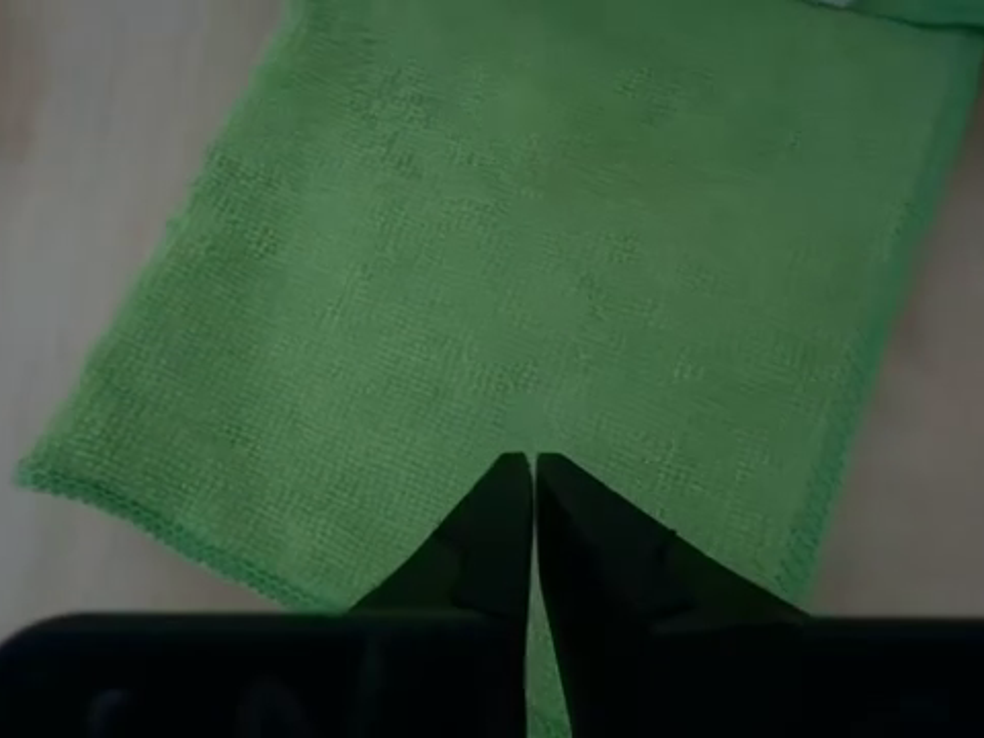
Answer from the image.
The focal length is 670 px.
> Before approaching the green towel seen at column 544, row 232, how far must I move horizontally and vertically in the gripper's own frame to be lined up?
0.4 cm to the right; 3.4 cm up
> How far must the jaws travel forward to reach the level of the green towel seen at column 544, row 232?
approx. 5.5 cm
